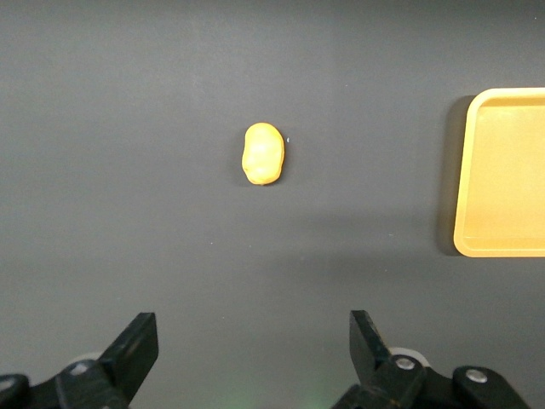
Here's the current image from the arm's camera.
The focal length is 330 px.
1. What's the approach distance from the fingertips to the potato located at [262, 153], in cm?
34
